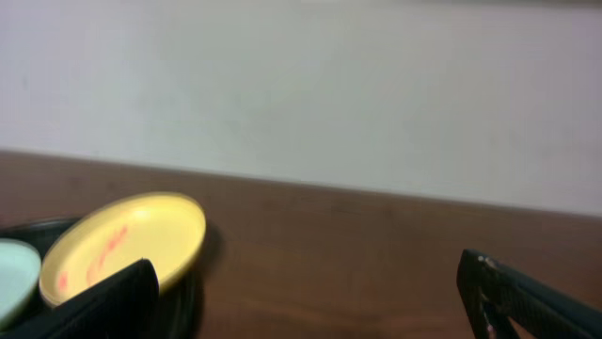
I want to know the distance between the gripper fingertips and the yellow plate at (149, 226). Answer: Close to 38.9 centimeters.
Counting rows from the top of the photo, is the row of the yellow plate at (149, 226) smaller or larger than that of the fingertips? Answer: The row number is smaller for the yellow plate at (149, 226).
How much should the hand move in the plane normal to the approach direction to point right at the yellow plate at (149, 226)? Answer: Shift 20.9 centimeters left and 17.7 centimeters down.
